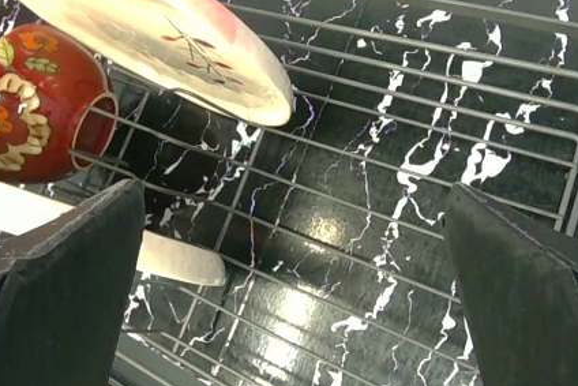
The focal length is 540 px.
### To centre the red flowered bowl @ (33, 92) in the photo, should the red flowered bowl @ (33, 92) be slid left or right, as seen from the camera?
right

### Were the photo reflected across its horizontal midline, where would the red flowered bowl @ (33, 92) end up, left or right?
left

